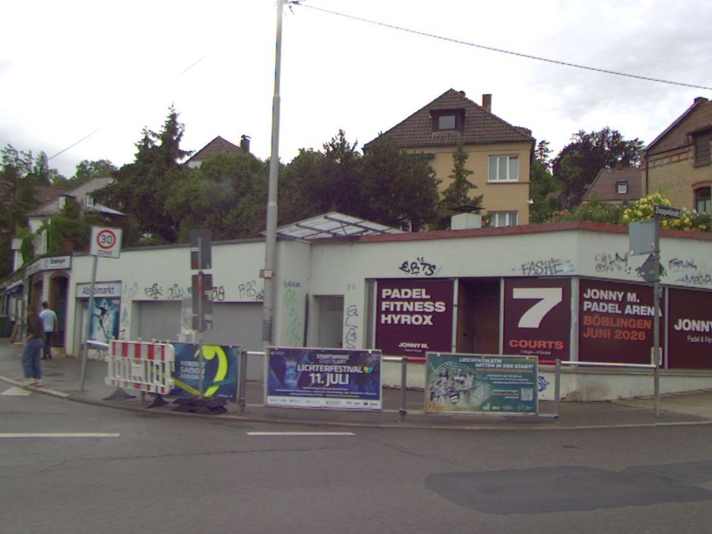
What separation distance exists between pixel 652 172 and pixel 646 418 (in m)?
32.5

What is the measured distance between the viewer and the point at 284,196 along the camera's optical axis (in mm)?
20938

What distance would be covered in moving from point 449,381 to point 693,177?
3297cm

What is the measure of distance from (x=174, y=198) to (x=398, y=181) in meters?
9.91

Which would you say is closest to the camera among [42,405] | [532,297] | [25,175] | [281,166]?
[42,405]

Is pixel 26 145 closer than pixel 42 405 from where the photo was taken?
No

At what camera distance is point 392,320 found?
50.9 ft

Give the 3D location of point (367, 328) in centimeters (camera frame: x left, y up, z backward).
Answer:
(-26, -144, -1579)

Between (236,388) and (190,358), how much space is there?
40.8 inches

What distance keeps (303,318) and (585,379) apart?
6750 mm

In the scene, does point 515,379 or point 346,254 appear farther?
point 346,254

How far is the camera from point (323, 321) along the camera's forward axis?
17253 mm

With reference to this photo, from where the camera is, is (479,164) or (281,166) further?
(479,164)

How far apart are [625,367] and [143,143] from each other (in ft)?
82.4

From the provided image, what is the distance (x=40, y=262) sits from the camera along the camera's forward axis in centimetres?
2261

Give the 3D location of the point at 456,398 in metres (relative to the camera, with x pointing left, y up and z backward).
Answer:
(-1.58, -2.01, -10.29)

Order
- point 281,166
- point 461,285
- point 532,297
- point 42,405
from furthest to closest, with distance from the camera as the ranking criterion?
1. point 281,166
2. point 461,285
3. point 532,297
4. point 42,405

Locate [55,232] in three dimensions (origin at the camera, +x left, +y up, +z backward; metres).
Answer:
(11.11, 1.24, -22.98)

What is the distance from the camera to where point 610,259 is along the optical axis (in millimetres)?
14062

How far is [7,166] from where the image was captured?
6618cm

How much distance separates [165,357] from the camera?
1054cm

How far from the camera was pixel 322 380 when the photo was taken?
10.1 m

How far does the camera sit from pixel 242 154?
26560mm
